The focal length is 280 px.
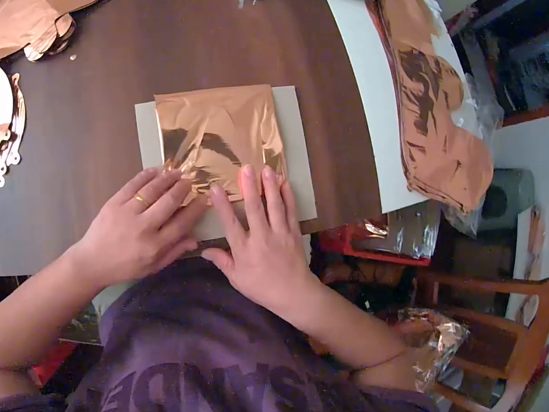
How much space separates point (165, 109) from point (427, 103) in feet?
1.35

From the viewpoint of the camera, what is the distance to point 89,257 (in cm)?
20.9

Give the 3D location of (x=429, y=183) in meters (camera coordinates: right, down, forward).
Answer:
(0.256, -0.030, 0.405)

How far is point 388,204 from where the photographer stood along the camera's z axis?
384mm

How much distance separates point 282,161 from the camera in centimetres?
32.5

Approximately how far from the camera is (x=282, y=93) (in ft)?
1.04

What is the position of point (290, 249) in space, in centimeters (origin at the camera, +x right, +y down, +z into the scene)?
(1.7, 4.4, 28.5)

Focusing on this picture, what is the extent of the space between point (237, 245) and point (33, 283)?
21.4cm

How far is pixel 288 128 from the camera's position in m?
0.32

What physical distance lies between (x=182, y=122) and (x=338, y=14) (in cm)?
29.9

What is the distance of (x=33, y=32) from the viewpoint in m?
0.20

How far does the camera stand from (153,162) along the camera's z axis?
0.28 meters

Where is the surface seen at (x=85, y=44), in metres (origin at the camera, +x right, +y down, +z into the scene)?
(-0.226, -0.202, 0.247)

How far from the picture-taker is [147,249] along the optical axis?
0.771 ft

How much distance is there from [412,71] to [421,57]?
0.156ft

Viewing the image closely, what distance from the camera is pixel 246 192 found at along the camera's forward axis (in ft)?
0.98

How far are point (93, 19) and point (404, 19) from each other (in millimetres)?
514
